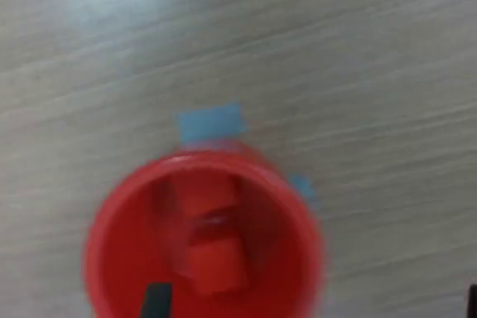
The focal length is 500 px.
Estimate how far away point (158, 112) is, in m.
0.267
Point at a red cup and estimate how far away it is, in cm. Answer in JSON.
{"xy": [234, 243], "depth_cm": 25.0}
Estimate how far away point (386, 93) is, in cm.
25.6
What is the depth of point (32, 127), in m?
0.274
